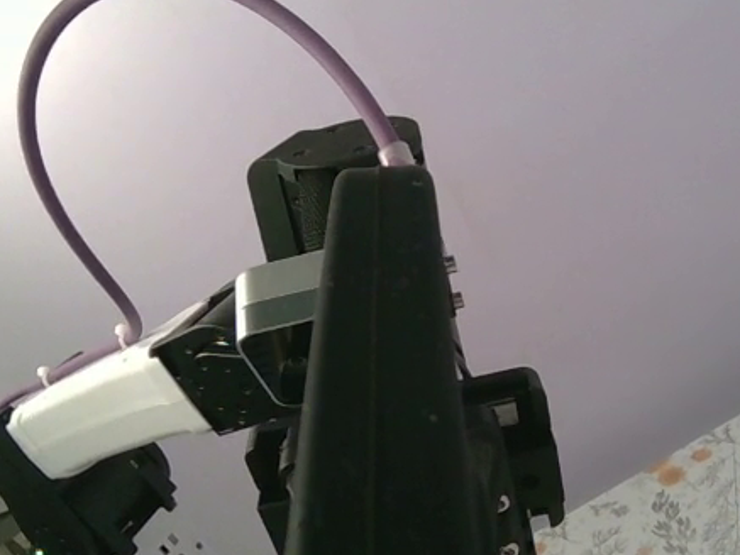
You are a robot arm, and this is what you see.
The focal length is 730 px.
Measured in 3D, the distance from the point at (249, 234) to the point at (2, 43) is 30.0 cm.
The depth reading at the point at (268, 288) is 19.9 cm.
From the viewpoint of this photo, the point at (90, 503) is 48.6 cm away.
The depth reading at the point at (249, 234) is 78.3 cm.
